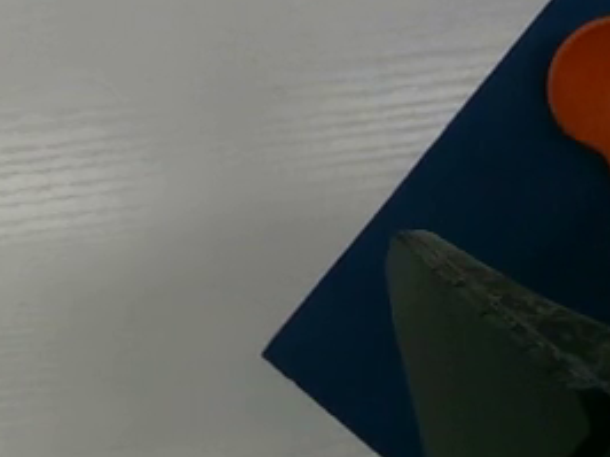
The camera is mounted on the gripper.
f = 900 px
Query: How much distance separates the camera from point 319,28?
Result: It's roughly 307 millimetres from the lens.
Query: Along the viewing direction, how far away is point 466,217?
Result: About 318 millimetres.
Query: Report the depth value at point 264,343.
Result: About 308 millimetres.
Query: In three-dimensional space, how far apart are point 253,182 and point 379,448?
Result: 99 millimetres or so.
